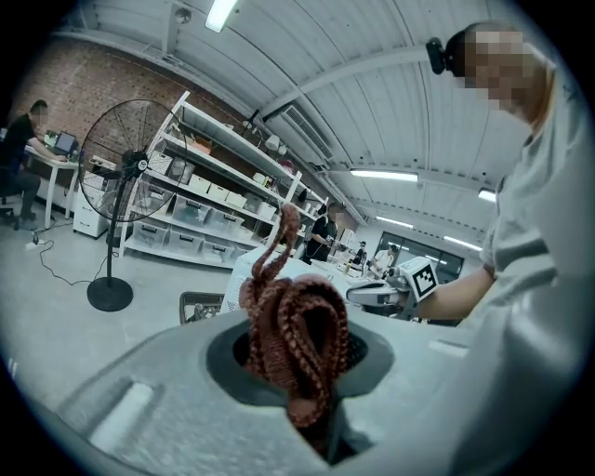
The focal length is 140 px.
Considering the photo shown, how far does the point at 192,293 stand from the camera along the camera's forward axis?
0.45 m

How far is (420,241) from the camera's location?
4.20 meters

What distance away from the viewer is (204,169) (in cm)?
176.5

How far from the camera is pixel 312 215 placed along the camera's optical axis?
9.653ft

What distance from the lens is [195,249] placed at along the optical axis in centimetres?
159.6

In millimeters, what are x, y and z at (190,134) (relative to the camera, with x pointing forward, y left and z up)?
(1337, 1416, 1325)

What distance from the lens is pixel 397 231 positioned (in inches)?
187.54

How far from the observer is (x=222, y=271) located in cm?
188.7

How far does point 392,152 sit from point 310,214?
6.430 ft

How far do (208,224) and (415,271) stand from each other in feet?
6.47

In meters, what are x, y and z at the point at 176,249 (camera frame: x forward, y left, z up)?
(1.435, 1.526, -0.190)

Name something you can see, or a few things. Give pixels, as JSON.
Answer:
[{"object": "bunched cloth", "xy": [293, 325]}]

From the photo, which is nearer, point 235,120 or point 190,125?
point 190,125

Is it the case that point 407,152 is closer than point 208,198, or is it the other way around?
point 208,198

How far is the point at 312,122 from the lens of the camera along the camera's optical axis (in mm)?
1995

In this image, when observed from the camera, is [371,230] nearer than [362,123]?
No

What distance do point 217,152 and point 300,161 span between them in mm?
1777

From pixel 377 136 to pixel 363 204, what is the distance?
2911 mm
